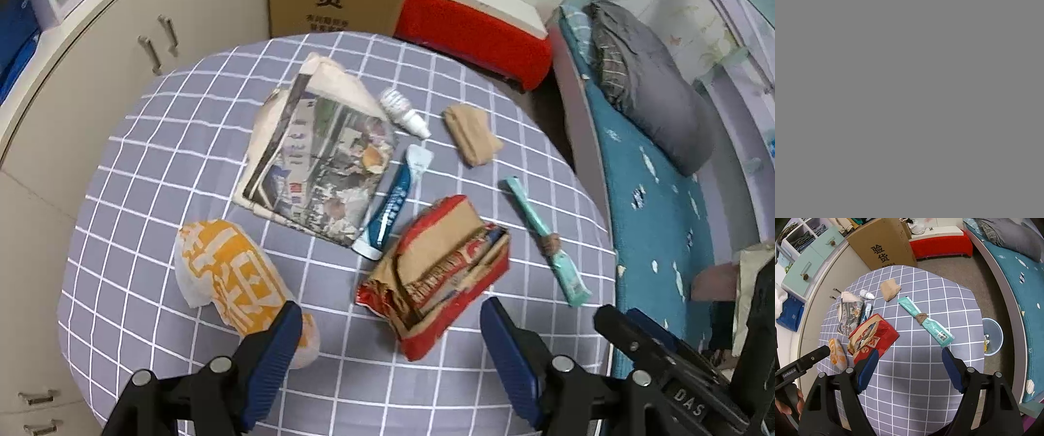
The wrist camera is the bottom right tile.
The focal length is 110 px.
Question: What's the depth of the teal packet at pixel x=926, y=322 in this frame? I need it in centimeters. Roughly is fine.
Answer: 20

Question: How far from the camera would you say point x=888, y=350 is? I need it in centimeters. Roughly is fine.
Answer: 22

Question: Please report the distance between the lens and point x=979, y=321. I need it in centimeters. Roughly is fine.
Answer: 18

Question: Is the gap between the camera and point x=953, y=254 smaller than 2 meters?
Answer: yep

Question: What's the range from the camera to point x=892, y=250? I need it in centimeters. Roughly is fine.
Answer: 76

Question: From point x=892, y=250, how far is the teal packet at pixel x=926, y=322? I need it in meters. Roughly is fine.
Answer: 0.91

